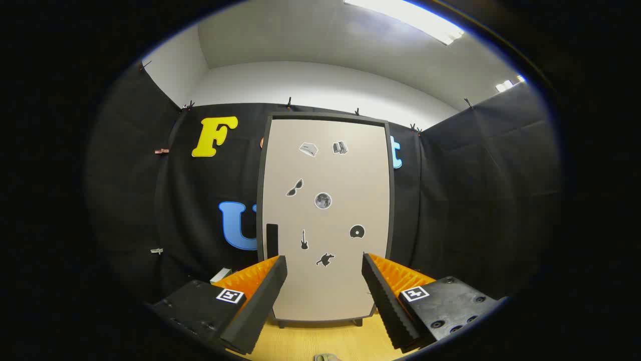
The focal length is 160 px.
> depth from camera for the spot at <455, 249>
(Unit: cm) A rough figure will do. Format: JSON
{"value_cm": 66}
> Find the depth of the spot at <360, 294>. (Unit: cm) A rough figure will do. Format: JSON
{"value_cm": 39}
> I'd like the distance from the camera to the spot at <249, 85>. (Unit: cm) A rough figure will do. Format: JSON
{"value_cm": 108}
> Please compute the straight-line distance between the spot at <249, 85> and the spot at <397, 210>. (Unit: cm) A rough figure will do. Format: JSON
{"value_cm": 172}
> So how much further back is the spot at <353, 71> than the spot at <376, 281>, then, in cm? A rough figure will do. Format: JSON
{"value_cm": 126}
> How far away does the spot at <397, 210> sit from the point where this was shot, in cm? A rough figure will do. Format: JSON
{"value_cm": 108}
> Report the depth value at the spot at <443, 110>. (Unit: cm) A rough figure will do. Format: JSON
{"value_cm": 157}
